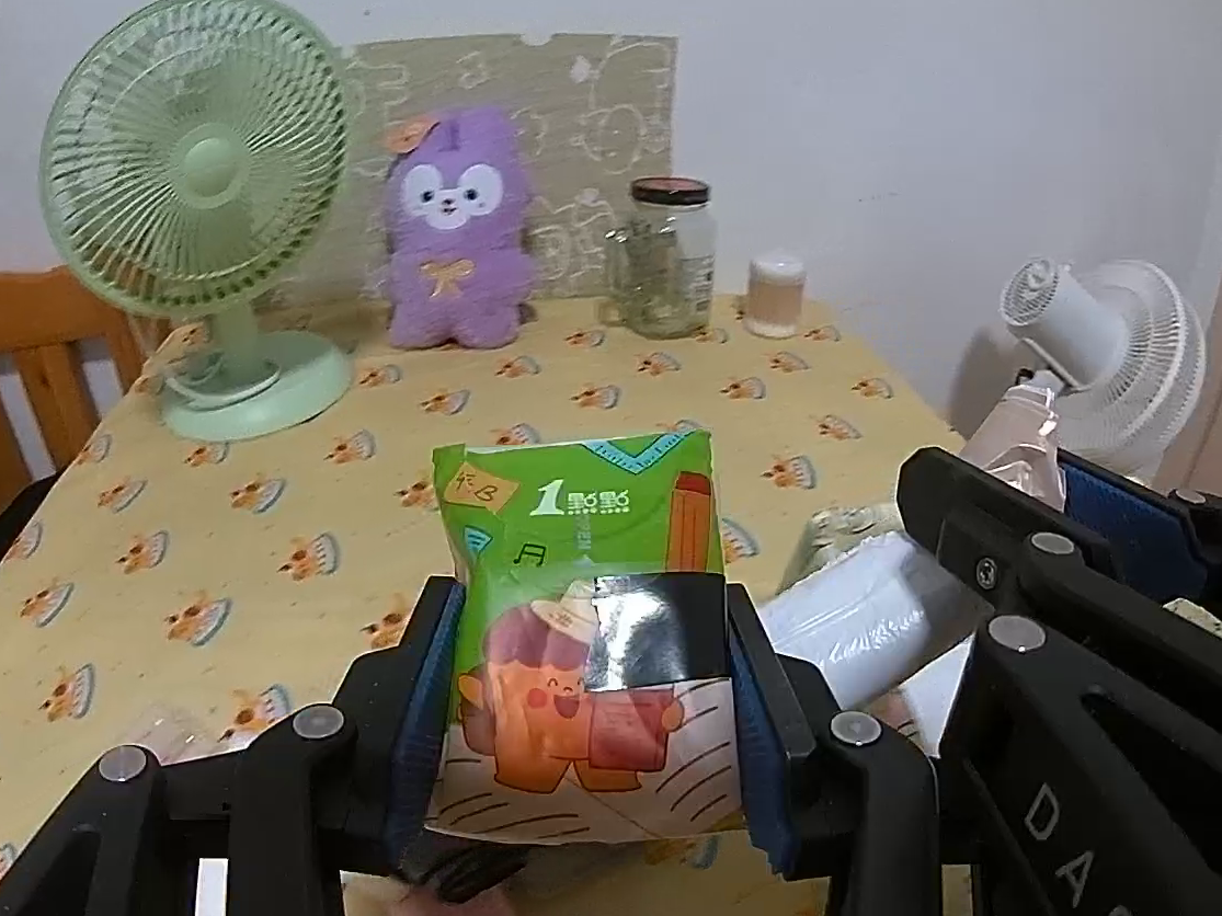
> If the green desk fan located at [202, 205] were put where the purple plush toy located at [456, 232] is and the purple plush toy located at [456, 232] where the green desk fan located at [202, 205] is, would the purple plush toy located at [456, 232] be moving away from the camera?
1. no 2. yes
1
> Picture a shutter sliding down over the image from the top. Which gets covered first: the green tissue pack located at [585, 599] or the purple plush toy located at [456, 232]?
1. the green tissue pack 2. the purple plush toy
2
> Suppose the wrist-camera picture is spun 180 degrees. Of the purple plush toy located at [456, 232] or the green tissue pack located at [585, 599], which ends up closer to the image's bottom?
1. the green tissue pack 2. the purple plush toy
2
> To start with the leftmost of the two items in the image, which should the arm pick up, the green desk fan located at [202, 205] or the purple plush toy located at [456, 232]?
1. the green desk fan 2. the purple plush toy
1
